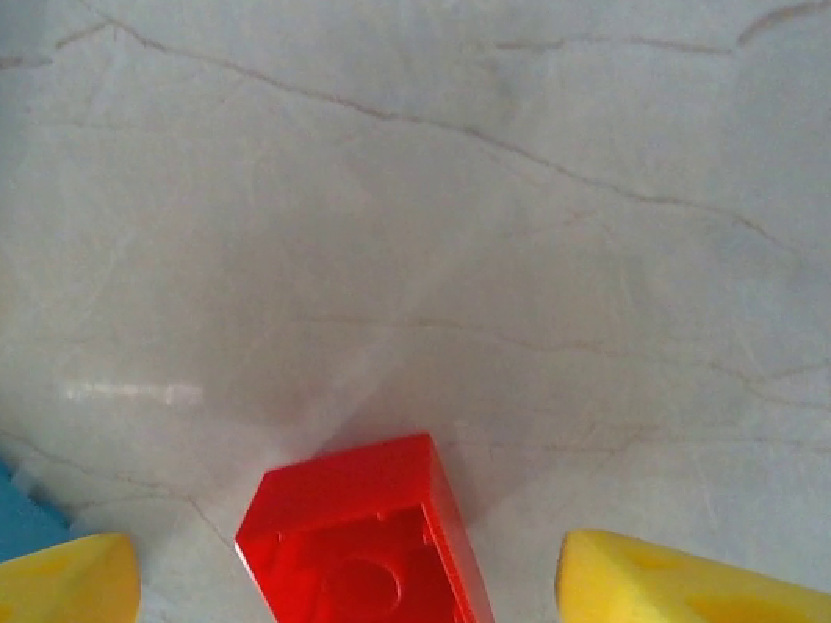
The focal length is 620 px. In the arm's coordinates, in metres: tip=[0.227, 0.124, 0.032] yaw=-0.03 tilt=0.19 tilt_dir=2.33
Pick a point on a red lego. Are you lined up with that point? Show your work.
Red lego: pixel (354, 548)
Where the gripper would land: (348, 548)
Offset right in the image ≈ 0.001 m
Offset up in the image ≈ -0.001 m
Image right, in the arm's axes = (cos(yaw), sin(yaw)) = (cos(-0.03), sin(-0.03)) = (1.000, -0.030)
Image up, in the arm's axes = (-sin(yaw), cos(yaw)) = (0.030, 1.000)
Move = offset right × image right + offset up × image up = 0.001 × (1.000, -0.030) + (-0.001) × (0.030, 1.000) = (0.001, -0.001) m
Target = tip + move = (0.227, 0.124) + (0.001, -0.001) = (0.228, 0.123) m
Length of the move = √(0.001² + (-0.001)²) = 0.001 m
Lined up (within 0.02 m)? 0.001 < 0.02, so yes
